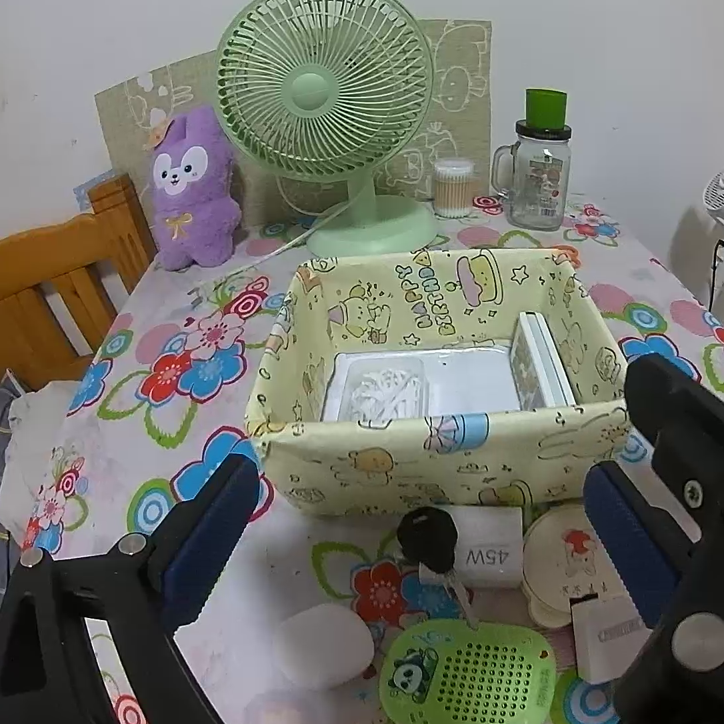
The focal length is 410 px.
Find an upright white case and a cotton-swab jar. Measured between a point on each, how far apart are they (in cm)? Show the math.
Upright white case: at (541, 361), depth ≈ 26.7 cm
Cotton-swab jar: at (455, 188), depth ≈ 52.8 cm
Gap across the image ≈ 22.5 cm
Depth gap = 52.8 - 26.7 = 26.1 cm
Straight-line distance = sqrt(gap across the image^2 + depth gap^2) = sqrt(22.5^2 + 26.1^2) = 34.5 cm
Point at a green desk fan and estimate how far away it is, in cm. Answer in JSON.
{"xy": [325, 98], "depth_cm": 30.7}
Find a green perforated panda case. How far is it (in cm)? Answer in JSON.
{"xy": [468, 685], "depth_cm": 15.3}
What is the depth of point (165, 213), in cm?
44.7
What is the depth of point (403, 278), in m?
0.293
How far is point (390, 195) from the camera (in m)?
0.570
